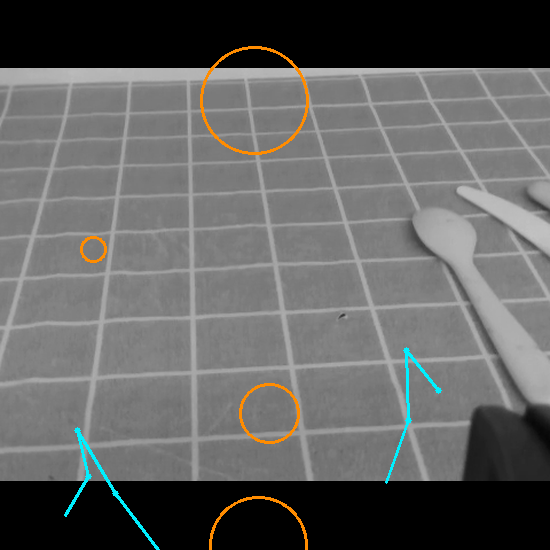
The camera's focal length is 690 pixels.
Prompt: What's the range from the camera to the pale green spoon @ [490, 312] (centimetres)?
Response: 39.2

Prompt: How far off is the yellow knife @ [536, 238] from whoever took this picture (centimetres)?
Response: 44.4

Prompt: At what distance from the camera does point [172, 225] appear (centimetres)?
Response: 44.0

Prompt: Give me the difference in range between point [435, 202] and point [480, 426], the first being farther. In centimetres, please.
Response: 36.1

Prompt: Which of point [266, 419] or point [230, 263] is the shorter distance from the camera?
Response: point [266, 419]

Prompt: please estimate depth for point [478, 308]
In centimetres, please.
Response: 39.5

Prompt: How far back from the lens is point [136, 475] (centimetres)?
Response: 30.5

